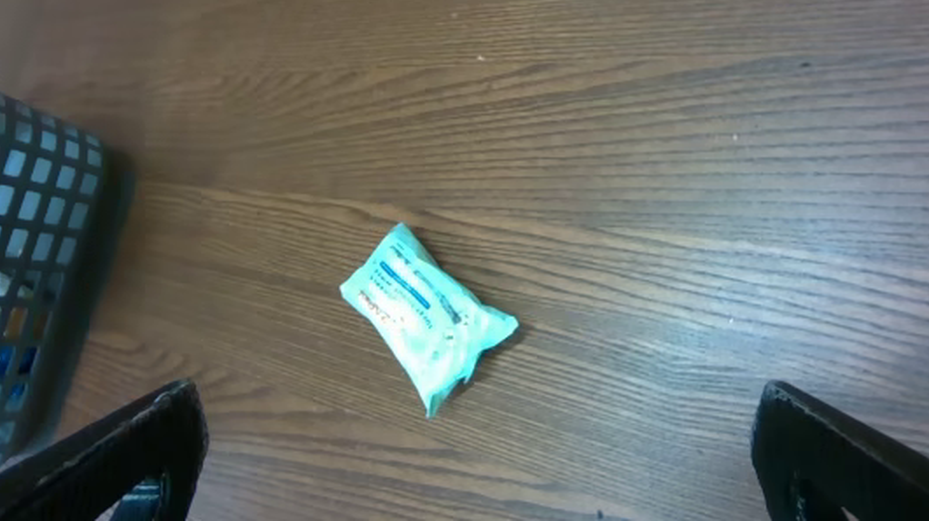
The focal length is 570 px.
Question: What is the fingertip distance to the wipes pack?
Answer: ~287mm

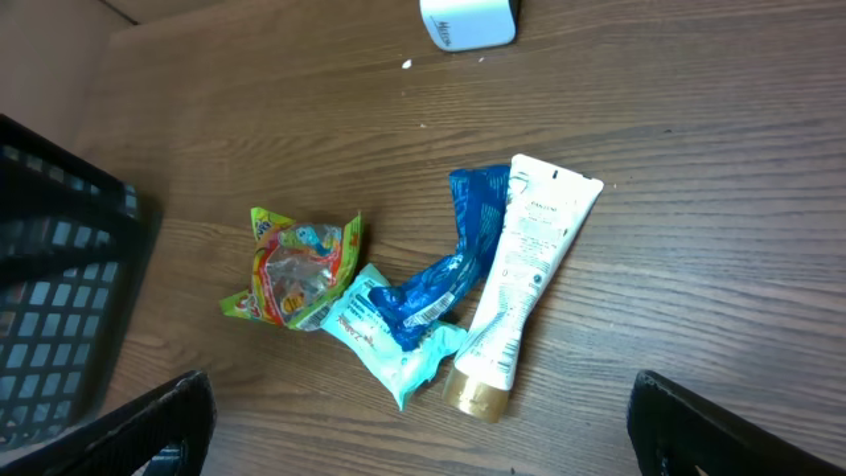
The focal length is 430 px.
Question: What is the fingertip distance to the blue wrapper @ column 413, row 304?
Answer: ~259mm

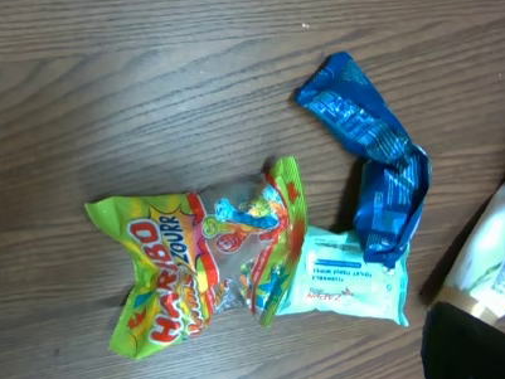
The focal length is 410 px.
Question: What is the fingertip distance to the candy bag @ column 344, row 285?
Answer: ~276mm

